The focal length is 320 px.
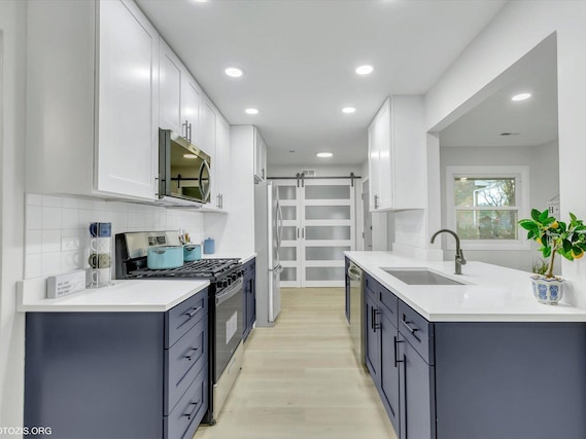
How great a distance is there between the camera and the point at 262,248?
3.90m

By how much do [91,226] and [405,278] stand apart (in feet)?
7.15

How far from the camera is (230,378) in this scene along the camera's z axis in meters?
2.32

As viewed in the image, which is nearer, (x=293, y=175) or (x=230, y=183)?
(x=230, y=183)

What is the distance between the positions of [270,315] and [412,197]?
2.11 meters

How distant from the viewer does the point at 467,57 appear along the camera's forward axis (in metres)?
2.16

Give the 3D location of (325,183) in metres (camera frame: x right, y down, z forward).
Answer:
(0.66, -0.72, 6.35)

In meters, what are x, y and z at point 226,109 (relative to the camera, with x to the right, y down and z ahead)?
(-0.70, -1.16, 3.41)

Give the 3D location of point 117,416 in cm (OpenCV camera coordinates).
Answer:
(-76, 86, 144)

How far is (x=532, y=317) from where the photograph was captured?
120 centimetres

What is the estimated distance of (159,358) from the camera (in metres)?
1.45

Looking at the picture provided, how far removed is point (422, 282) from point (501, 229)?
323 cm

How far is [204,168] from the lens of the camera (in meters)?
2.59

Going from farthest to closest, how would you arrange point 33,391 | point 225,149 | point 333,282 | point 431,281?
point 333,282 → point 225,149 → point 431,281 → point 33,391

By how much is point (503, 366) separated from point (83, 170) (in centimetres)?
194

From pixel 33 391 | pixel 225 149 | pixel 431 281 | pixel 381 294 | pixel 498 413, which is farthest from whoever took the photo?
pixel 225 149

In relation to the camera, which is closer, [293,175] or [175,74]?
[175,74]

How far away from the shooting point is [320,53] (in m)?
2.27

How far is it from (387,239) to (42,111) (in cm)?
473

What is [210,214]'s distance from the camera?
3.95 m

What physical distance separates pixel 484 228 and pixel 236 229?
3713mm

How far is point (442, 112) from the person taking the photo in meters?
2.60

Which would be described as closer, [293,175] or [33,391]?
[33,391]
